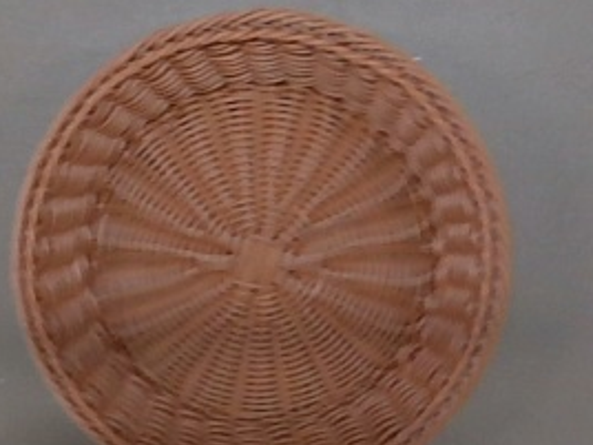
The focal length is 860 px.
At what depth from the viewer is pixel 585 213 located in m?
0.57

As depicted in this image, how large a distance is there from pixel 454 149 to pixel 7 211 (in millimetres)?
285

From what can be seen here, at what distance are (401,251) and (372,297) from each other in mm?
35

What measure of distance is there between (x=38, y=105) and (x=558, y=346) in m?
0.37

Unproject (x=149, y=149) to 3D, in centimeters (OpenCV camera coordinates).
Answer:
(-9.3, -4.5, 54.3)

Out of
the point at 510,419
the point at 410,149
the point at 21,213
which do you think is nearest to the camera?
the point at 21,213

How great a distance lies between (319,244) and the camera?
0.55 meters

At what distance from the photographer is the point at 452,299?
534 mm

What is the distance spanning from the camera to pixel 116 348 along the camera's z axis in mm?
549

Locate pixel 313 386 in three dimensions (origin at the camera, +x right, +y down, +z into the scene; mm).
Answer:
(11, 108, 557)

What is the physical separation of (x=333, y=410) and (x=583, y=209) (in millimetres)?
206

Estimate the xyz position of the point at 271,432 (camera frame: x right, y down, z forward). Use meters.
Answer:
(-0.017, 0.138, 0.551)

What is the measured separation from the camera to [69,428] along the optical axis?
1.866 ft

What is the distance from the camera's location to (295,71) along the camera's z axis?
0.53 meters

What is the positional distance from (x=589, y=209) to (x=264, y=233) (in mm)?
209

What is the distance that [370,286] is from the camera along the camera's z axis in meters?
0.55

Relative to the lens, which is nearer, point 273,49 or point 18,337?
point 273,49

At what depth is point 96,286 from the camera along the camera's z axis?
0.55 metres

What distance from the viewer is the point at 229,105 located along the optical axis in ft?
1.77

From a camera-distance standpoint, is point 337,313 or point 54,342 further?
point 337,313

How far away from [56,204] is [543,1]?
0.32 meters

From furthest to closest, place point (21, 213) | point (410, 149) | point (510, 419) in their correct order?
point (510, 419)
point (410, 149)
point (21, 213)
